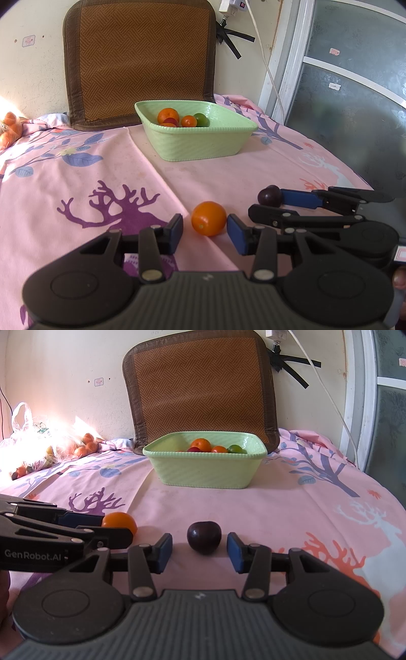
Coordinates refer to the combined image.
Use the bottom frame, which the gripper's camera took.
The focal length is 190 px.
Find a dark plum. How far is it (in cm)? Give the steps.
Position in the image: (204, 537)
Endpoints: (186, 538), (221, 538)
Size in pixels = 221 - 186 = 35 px
Physical size ≈ 2.8 cm
Depth = focal length · physical size / size in pixels = 190 · 2.8 / 35 = 15.2 cm
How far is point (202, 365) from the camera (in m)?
0.399
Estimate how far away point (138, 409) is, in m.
0.470
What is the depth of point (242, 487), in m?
0.256
